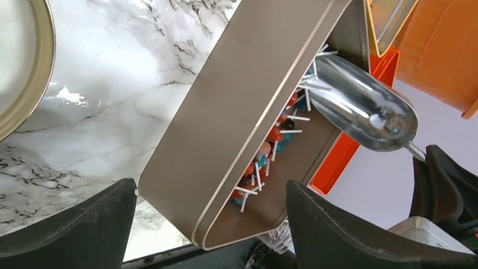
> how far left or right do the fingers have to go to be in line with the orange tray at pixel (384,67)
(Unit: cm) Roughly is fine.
right: 18 centimeters
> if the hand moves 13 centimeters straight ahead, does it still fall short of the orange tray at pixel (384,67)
yes
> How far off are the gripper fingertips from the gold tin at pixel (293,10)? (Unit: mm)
roughly 114 millimeters
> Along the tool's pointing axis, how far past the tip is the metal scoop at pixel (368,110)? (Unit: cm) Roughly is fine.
roughly 12 centimeters
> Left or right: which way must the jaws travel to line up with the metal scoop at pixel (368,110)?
right
